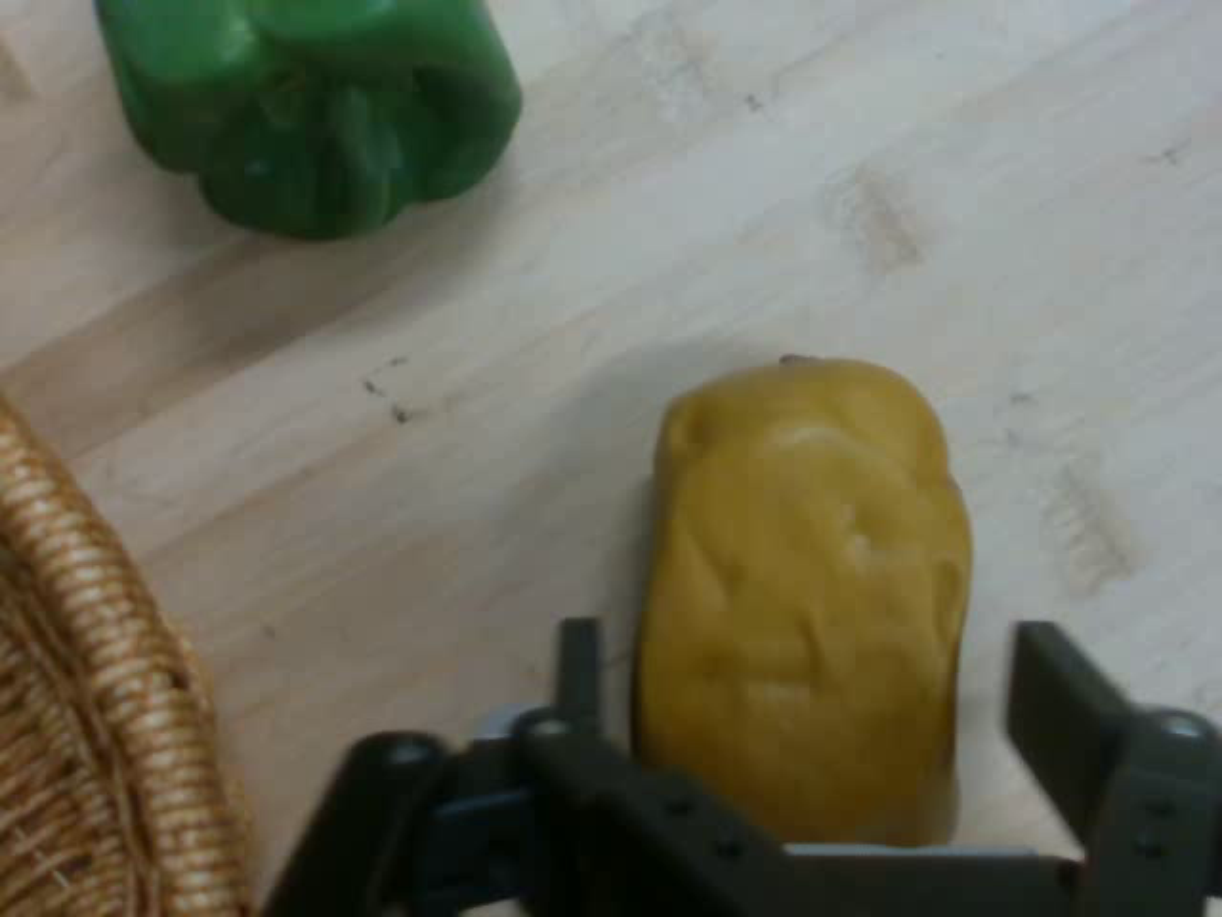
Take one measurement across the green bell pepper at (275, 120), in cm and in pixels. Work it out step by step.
True size ≈ 6.4 cm
Opposite edges: (126, 120), (518, 120)
Apparent size = 518 − 126 = 392 px
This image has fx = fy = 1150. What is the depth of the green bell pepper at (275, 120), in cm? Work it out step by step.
Depth = focal length × true size ÷ apparent size = 1150 × 6.4 ÷ 392 = 18.8 cm
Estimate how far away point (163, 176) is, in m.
0.24
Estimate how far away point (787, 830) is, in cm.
17.2
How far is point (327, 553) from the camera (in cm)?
22.9
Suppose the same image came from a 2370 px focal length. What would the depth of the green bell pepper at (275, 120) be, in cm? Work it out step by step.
Depth = focal length × true size ÷ apparent size = 2370 × 6.4 ÷ 392 = 38.7 cm
